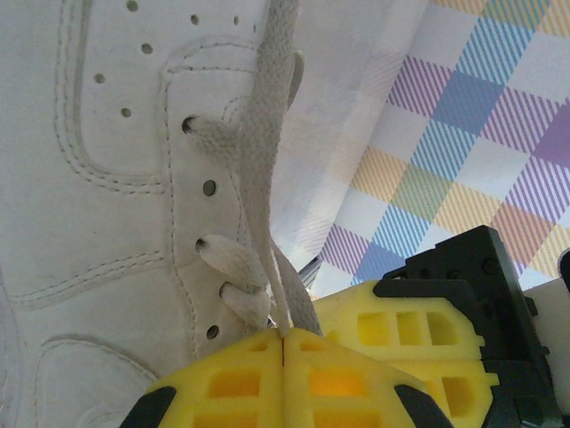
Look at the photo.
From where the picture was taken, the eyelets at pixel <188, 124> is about 0.075 m away.
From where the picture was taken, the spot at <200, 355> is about 0.093 m away.
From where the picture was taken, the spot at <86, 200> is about 0.070 m away.
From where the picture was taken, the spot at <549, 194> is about 0.587 m away.
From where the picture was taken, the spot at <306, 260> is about 0.617 m away.
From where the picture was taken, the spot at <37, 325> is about 0.084 m away.
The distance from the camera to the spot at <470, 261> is 0.138 m.
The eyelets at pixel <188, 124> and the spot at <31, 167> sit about 0.032 m from each other.
